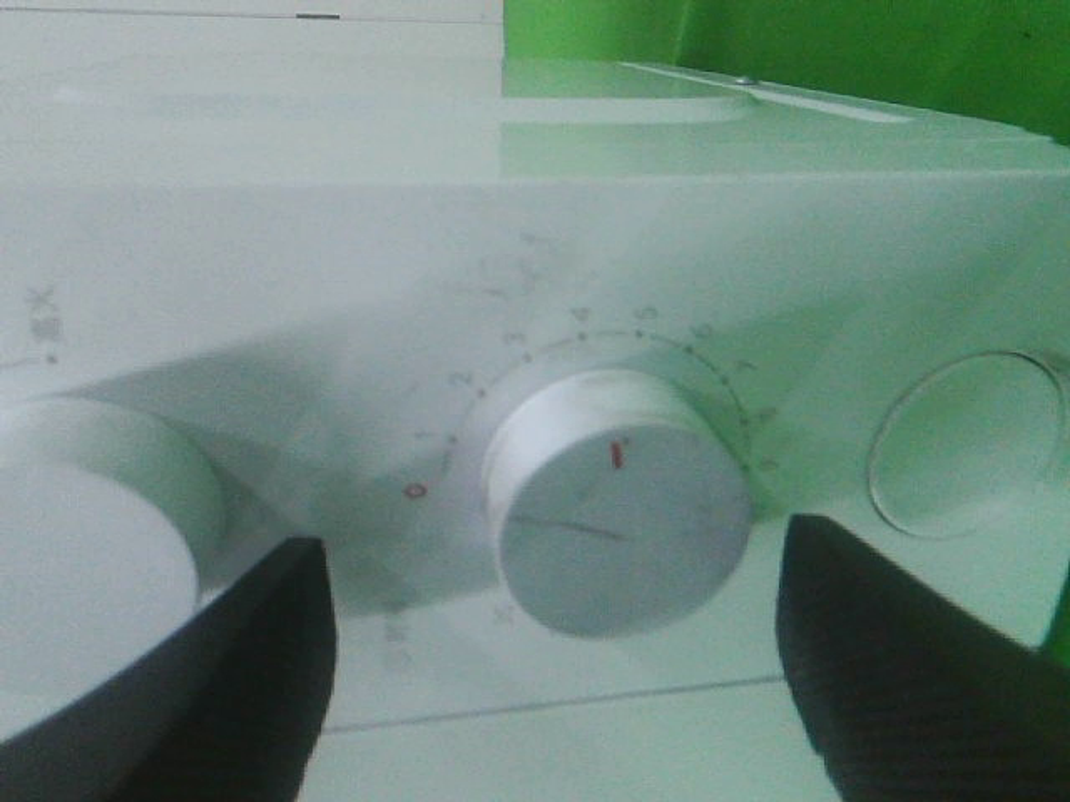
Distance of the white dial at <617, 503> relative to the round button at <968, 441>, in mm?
Estimated: 60 mm.
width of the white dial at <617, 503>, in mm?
About 35 mm.
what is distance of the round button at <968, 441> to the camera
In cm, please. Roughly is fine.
Depth: 13 cm.
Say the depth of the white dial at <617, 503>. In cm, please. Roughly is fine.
Estimated at 11 cm.
